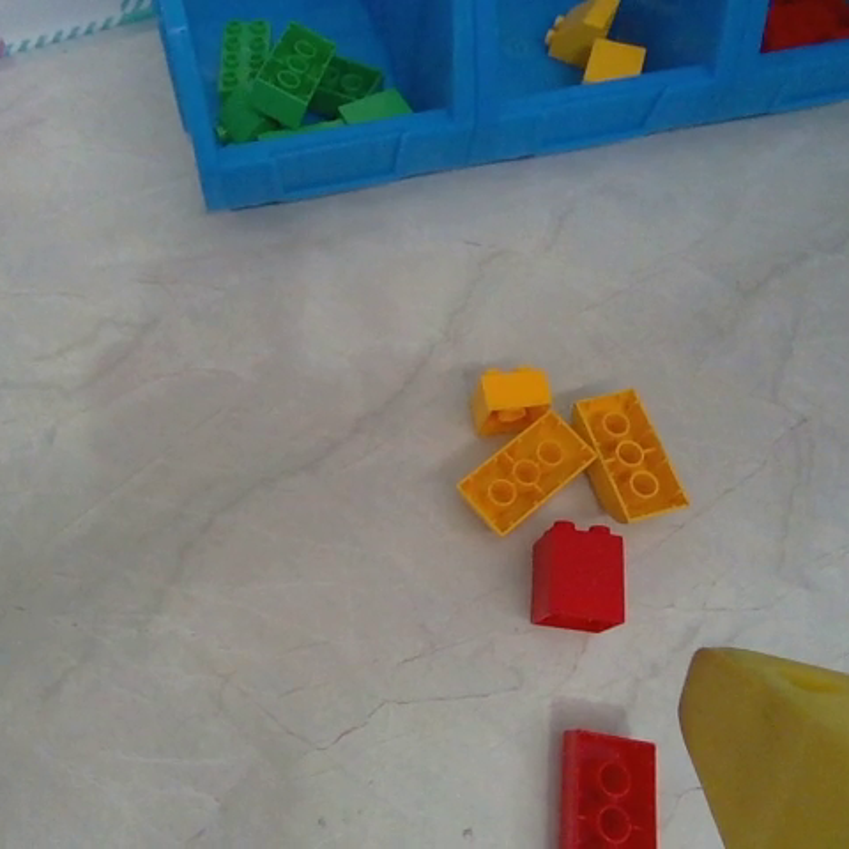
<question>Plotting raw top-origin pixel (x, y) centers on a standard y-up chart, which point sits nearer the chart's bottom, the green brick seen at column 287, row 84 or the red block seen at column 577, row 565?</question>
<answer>the green brick</answer>
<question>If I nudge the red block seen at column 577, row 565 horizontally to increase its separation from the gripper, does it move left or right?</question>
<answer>right</answer>
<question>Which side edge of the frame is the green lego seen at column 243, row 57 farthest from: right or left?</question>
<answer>right</answer>
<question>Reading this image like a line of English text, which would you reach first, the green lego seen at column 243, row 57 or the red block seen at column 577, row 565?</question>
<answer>the green lego</answer>
